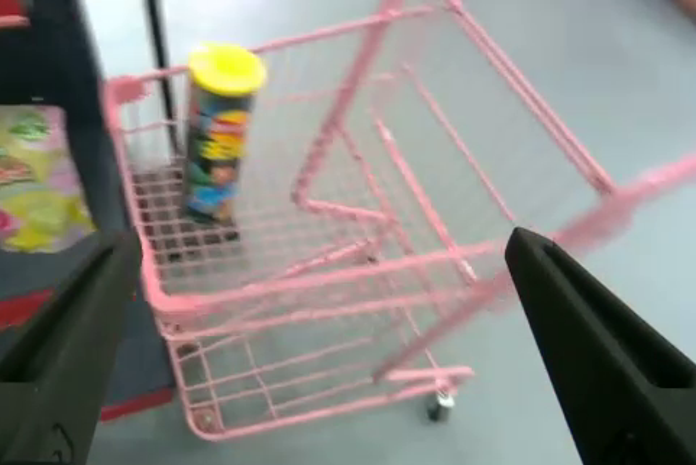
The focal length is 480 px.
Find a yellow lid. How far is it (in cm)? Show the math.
Pixel: (226, 67)
Edge pixels: (190, 70), (265, 70)
Apparent size = 265 - 190 = 75 px
Real size ≈ 7.1 cm
Depth = focal length * real size / apparent size = 480 * 7.1 / 75 = 45.4 cm
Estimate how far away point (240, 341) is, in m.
1.14
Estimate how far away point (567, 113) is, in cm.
187.0
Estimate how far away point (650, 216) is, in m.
1.56
